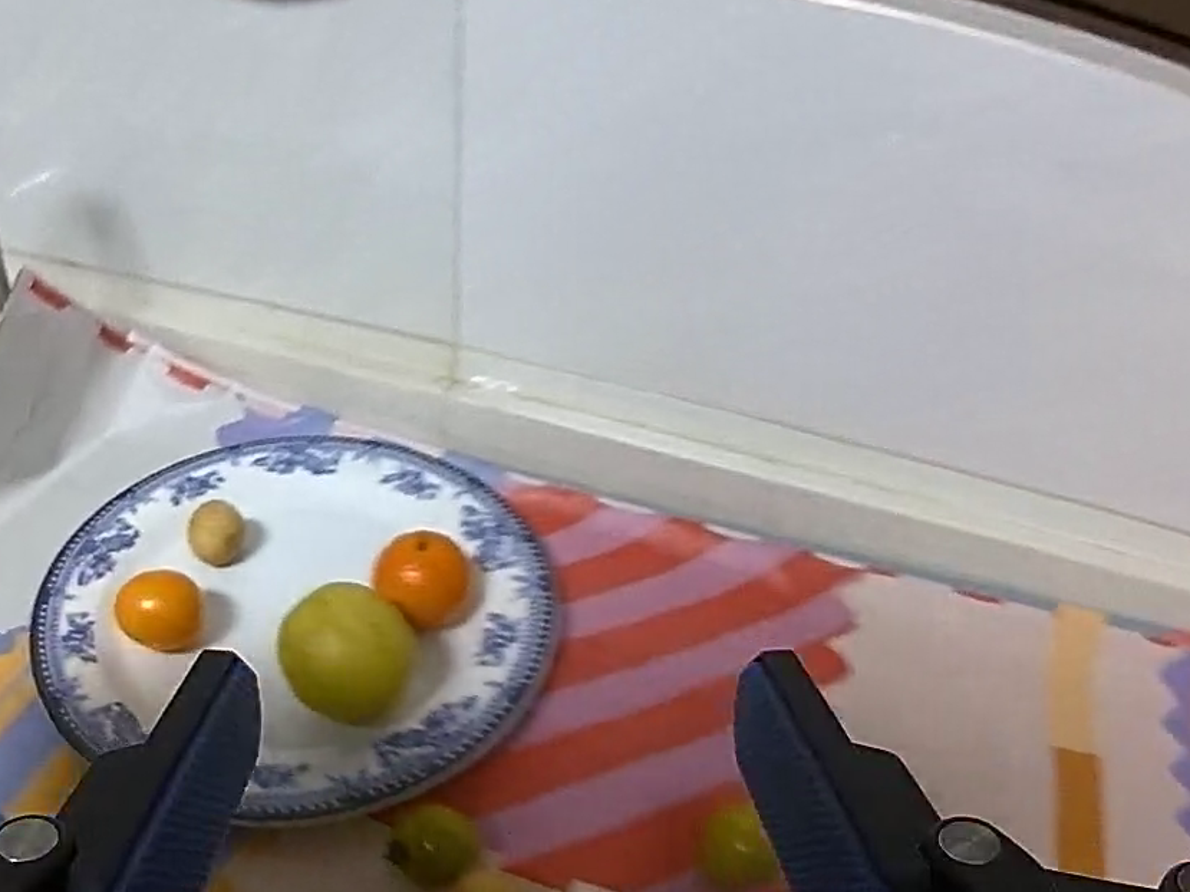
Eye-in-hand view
<question>Is the green apple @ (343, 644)'s pixel x-coordinate less than half the image width?</question>
<answer>Yes</answer>
<question>Which side edge, left or right, could the green apple reach with the shorter sideways trip?</question>
<answer>Left</answer>
